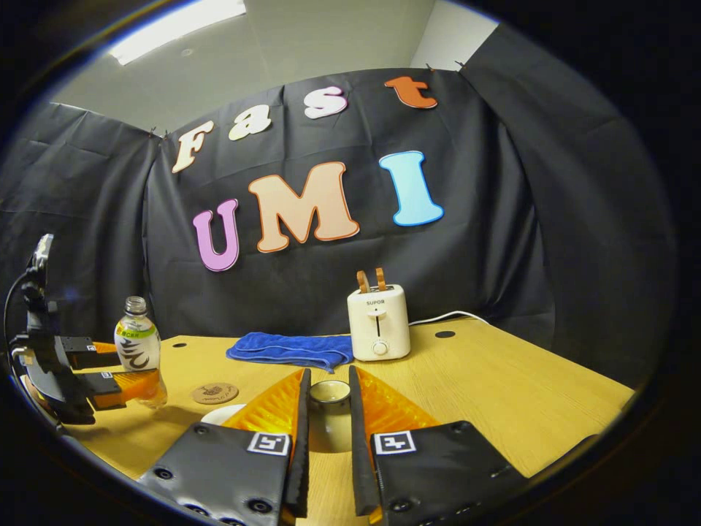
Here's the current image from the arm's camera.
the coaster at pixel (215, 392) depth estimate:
32.7 cm
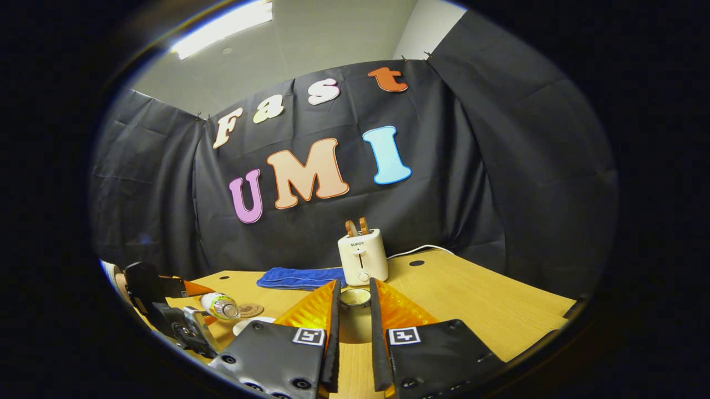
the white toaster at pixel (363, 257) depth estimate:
48.5 cm
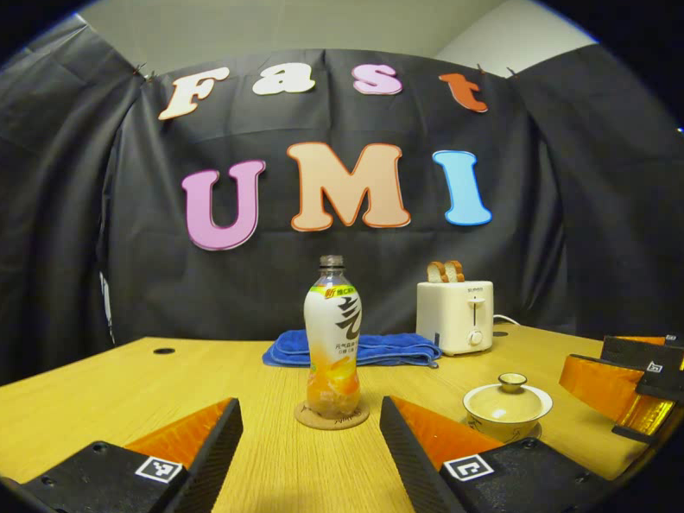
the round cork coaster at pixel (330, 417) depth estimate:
26.4 cm
